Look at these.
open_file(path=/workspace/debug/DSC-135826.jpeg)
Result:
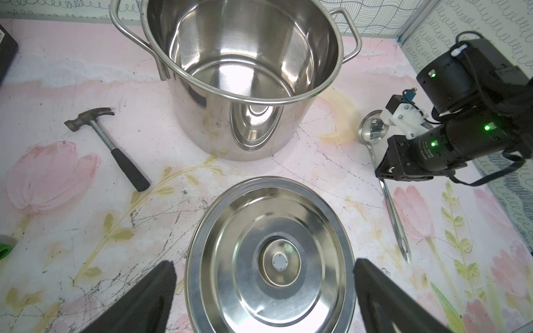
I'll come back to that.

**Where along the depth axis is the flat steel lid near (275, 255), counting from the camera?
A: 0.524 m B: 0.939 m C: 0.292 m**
C: 0.292 m

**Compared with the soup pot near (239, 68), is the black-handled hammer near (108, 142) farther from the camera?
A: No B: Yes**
A: No

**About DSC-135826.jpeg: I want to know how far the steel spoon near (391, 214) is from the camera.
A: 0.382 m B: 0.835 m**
A: 0.382 m

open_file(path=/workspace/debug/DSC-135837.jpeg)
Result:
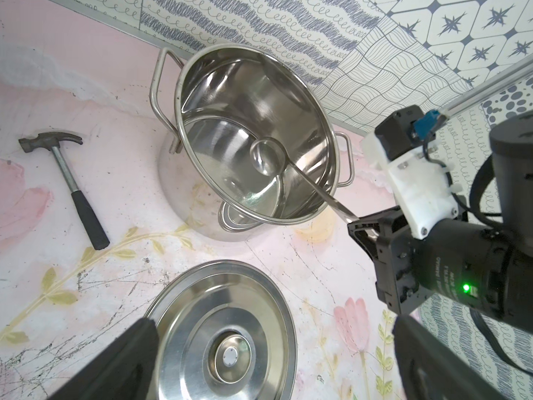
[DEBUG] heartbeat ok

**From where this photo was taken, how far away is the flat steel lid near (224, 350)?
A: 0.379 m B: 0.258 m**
A: 0.379 m

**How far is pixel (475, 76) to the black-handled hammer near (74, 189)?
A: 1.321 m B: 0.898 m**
B: 0.898 m

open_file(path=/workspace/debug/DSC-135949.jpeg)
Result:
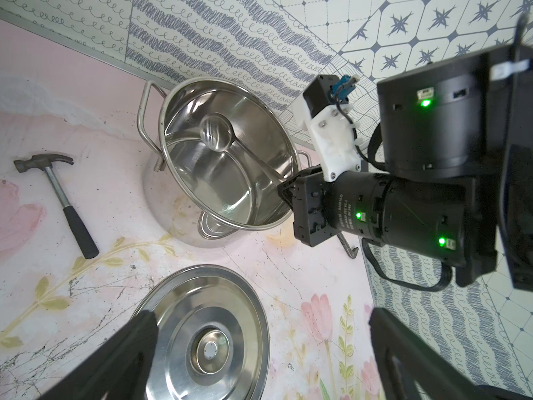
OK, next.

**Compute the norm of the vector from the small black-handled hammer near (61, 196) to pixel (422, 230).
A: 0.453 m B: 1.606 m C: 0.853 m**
A: 0.453 m

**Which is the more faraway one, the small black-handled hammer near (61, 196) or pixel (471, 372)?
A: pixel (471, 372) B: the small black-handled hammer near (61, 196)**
A: pixel (471, 372)

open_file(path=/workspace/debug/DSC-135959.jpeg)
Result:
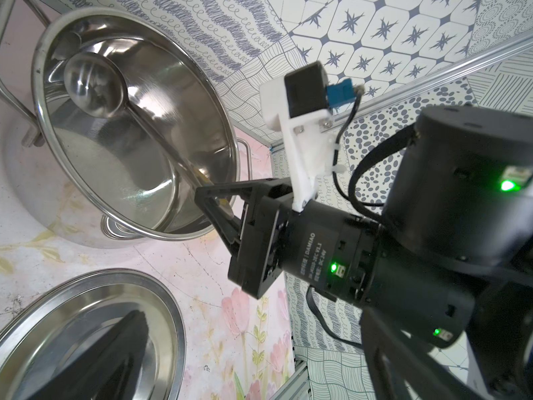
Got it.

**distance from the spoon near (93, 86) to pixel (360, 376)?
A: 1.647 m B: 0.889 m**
B: 0.889 m

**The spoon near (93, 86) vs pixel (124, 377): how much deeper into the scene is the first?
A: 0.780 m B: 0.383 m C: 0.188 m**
C: 0.188 m

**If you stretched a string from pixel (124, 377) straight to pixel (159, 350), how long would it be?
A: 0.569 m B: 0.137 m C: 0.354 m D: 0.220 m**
C: 0.354 m

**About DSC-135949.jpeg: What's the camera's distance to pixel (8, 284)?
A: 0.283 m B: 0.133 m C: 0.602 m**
A: 0.283 m

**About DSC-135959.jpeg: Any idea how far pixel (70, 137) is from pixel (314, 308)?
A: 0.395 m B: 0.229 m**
A: 0.395 m

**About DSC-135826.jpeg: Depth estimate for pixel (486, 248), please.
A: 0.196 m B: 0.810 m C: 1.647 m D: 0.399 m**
D: 0.399 m

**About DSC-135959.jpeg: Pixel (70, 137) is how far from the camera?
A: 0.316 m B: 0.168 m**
A: 0.316 m

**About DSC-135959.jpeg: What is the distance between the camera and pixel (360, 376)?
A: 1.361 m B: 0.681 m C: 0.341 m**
B: 0.681 m

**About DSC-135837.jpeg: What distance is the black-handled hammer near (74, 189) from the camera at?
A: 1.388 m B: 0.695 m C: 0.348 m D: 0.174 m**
C: 0.348 m

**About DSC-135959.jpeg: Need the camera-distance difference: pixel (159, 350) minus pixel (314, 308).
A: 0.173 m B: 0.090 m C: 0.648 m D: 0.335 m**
A: 0.173 m

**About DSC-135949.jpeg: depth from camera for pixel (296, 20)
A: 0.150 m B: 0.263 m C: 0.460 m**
C: 0.460 m

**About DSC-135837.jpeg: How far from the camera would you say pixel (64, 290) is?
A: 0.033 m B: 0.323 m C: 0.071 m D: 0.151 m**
B: 0.323 m

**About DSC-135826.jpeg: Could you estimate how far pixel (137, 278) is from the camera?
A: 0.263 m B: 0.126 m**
A: 0.263 m

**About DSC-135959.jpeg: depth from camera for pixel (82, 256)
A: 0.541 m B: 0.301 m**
B: 0.301 m

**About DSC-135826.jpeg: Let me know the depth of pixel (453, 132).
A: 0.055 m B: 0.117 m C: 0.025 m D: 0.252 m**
D: 0.252 m

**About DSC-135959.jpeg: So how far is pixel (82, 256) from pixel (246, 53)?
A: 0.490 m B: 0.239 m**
A: 0.490 m

